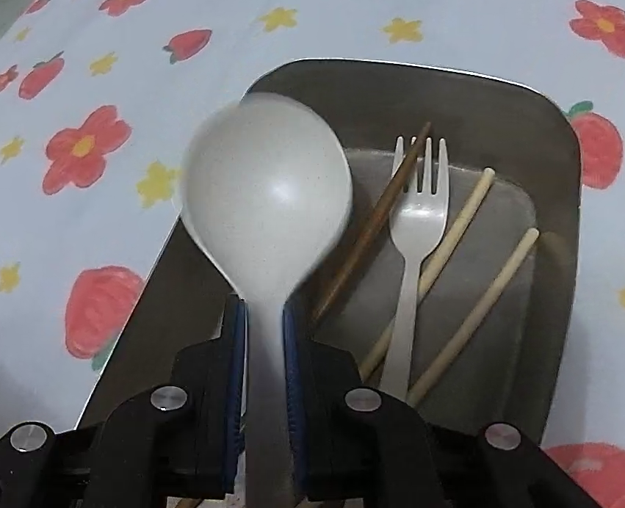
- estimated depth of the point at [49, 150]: 26 centimetres
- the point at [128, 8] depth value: 32 centimetres
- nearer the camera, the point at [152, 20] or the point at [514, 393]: The point at [514, 393]
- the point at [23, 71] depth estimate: 32 centimetres
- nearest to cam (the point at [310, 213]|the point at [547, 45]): The point at [310, 213]
